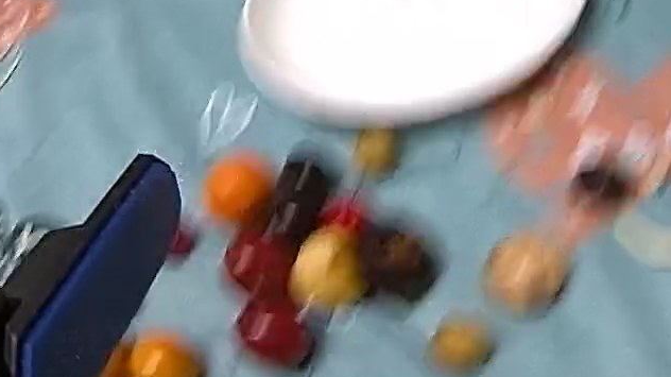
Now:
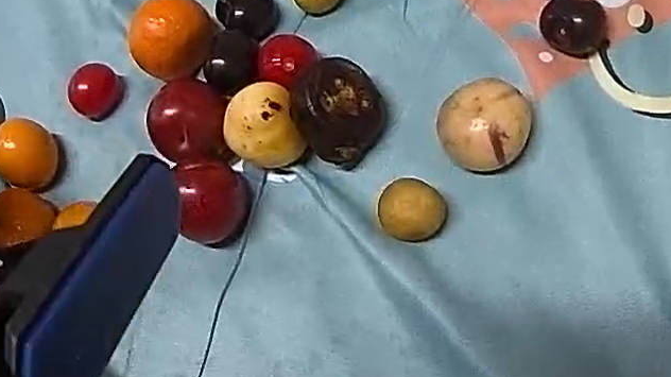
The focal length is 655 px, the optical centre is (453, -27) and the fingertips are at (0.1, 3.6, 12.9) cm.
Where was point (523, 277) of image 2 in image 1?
out of view
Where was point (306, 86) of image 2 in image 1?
[366, 239]
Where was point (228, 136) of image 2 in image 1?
[296, 280]
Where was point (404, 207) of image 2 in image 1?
[454, 340]
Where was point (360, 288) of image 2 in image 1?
out of view
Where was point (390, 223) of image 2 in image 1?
[440, 355]
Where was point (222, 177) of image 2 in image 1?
[289, 317]
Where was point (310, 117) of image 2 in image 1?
[369, 265]
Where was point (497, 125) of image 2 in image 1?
[535, 273]
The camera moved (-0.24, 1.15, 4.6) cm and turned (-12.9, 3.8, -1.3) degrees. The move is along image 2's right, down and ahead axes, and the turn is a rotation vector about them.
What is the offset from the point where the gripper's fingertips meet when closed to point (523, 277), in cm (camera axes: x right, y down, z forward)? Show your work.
Match in image 1: out of view, so can't triangulate
Estimated depth ≈ 24.4 cm
Right of the camera ≈ 2.9 cm
Down from the camera ≈ 12.3 cm
Offset = (right, down, depth) − fingertips = (2.9, 12.3, 24.4) − (0.1, 3.6, 12.9) = (2.8, 8.7, 11.5) cm
Between the fingers? no
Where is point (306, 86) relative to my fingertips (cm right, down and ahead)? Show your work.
Match in image 1: (366, 239)
Lens distortion: too large to triangulate
Estimated depth ≈ 27.4 cm
Right of the camera ≈ -6.3 cm
Down from the camera ≈ 4.9 cm
Offset = (right, down, depth) − fingertips = (-6.3, 4.9, 27.4) − (0.1, 3.6, 12.9) = (-6.4, 1.3, 14.5) cm
Between the fingers? no
